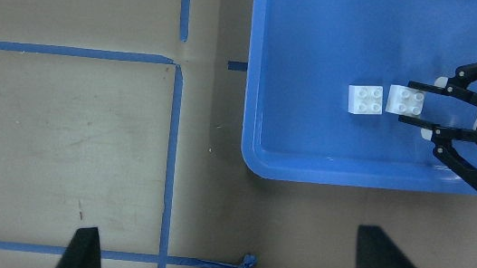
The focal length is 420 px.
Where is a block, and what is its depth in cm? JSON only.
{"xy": [365, 99], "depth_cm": 47.6}
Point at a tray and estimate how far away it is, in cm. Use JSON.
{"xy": [349, 14], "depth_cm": 49.1}
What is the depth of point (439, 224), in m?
0.502
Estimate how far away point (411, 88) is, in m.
0.471
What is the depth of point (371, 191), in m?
0.502
